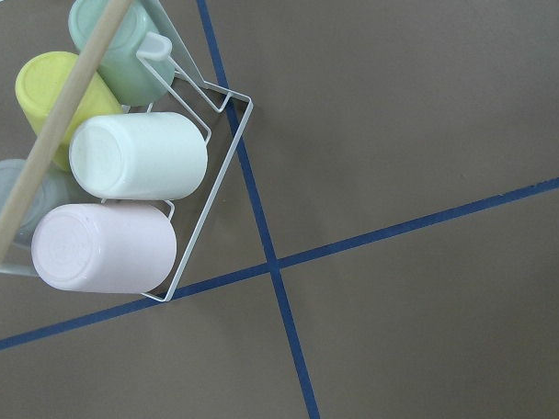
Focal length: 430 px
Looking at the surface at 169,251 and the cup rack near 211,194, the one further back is the cup rack near 211,194.
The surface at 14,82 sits 0.502m from the camera.
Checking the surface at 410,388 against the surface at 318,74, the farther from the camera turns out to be the surface at 318,74.
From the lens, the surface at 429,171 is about 0.428m away.
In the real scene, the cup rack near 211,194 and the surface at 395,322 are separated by 0.224m, point to point.
